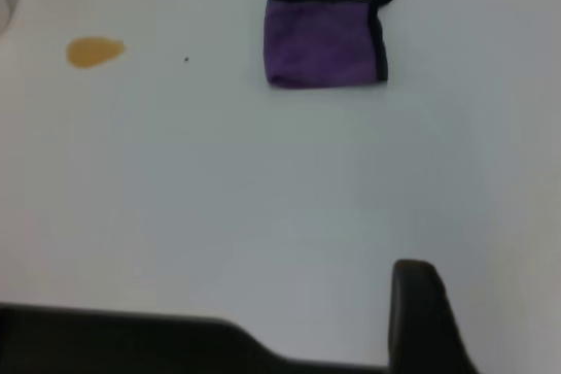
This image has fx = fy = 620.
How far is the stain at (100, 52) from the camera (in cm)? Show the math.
Physical size ≈ 5.5 cm
Edge pixels: (66, 52), (121, 52)
Size in the image = 121 - 66 = 55 px
Depth = focal length * physical size / size in the image = 620 * 5.5 / 55 = 62.0 cm
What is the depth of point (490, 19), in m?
0.599
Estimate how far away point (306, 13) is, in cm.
60.1
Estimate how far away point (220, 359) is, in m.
0.456
